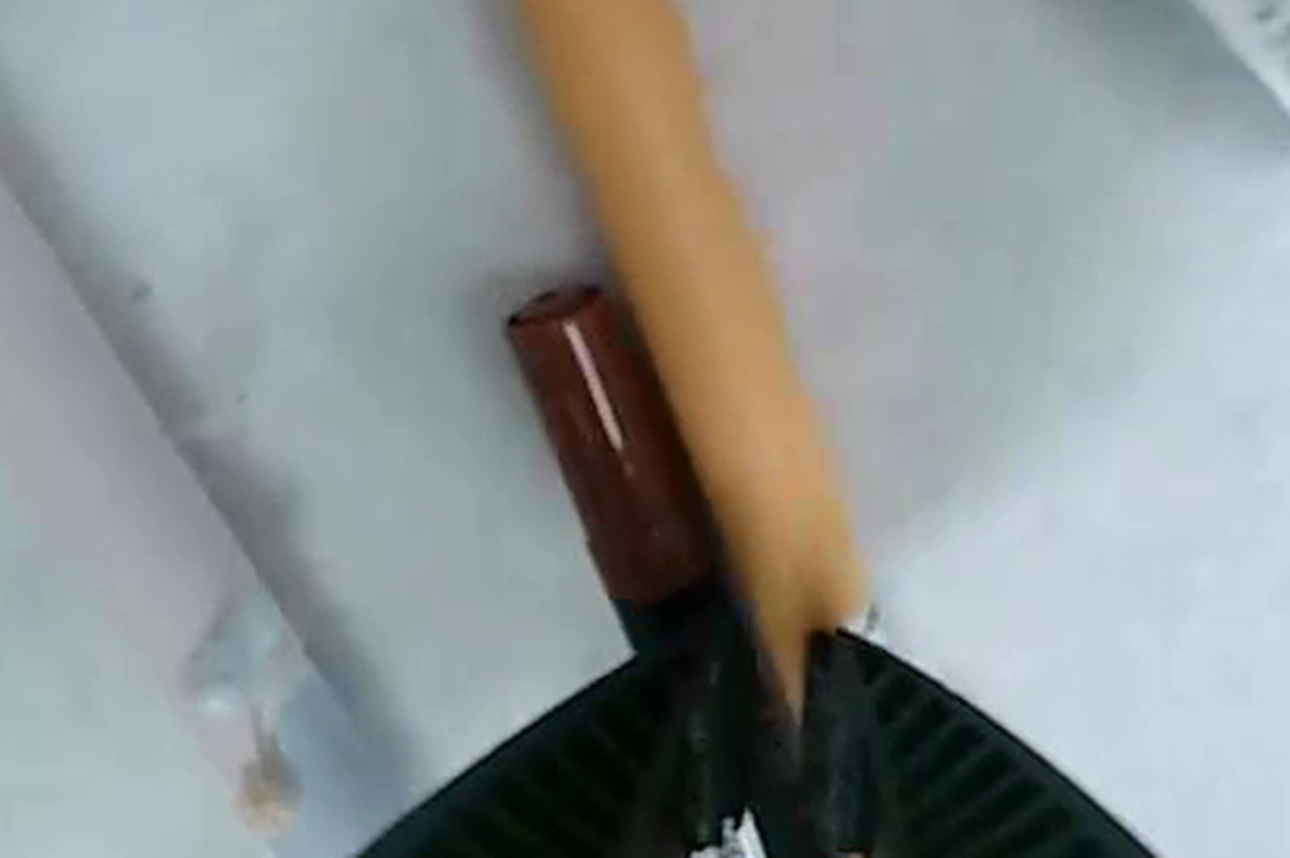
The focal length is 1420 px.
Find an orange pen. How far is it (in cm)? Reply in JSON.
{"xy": [667, 187], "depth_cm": 12.0}
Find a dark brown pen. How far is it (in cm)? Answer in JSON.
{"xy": [610, 440], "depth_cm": 12.7}
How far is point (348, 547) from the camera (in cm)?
14.7
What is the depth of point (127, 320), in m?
0.134
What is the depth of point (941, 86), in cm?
12.6
